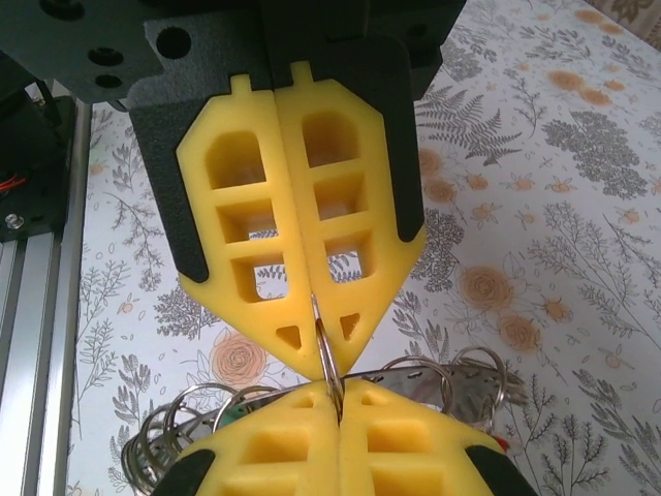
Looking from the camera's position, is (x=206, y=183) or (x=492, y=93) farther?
(x=492, y=93)

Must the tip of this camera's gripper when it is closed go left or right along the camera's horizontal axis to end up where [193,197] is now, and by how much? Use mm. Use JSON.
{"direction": "left", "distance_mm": 29}

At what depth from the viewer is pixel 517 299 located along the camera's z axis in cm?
31.2

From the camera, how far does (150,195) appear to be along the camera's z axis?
0.378 m

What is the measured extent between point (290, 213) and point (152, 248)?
0.983ft

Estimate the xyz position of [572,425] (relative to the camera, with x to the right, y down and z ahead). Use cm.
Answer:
(15.5, 11.5, 25.8)

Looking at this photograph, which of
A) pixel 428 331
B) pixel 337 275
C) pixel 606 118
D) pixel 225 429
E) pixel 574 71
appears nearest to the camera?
pixel 225 429

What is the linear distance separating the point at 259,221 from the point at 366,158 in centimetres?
2.8

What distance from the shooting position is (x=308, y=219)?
8.3cm

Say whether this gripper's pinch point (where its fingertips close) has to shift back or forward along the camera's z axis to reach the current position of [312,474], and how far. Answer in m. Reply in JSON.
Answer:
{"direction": "back", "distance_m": 0.037}

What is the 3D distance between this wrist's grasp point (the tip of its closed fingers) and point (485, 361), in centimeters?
22.3

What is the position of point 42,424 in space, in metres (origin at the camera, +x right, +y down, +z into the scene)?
(-0.191, 0.116, 0.262)

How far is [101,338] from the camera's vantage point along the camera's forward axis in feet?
0.970

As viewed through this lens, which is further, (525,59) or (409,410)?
(525,59)

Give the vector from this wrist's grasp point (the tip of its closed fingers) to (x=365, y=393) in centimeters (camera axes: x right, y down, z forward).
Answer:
(0.5, -0.6, -1.1)

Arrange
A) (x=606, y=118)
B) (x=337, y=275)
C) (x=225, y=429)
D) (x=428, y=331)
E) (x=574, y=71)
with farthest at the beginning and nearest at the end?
1. (x=574, y=71)
2. (x=606, y=118)
3. (x=337, y=275)
4. (x=428, y=331)
5. (x=225, y=429)

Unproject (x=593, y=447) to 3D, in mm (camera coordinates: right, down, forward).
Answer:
(163, 126, 250)

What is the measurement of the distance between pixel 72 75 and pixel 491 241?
0.322m

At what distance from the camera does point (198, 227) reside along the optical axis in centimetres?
8.1

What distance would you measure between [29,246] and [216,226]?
35.9cm

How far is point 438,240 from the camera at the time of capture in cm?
34.5

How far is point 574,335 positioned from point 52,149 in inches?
19.24

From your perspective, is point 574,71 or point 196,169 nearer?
point 196,169

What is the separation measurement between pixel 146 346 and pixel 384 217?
26.6 centimetres

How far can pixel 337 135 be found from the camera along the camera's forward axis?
3.38 inches

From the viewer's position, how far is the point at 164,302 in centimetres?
31.3

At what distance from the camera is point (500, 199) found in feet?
1.217
